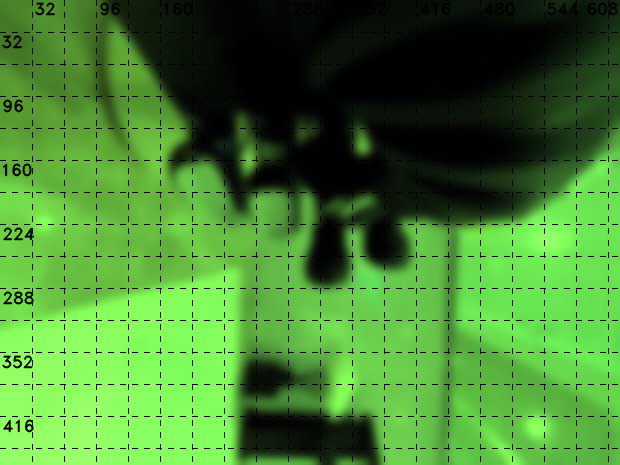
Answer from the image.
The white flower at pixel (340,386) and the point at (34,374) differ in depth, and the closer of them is the point at (34,374).
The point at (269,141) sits 0.10 m from the camera.
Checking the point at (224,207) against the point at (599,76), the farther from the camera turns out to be the point at (224,207).
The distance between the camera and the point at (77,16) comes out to 0.10 m.
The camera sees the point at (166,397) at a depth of 0.22 m.
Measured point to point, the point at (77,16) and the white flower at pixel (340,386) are 0.72 m apart.
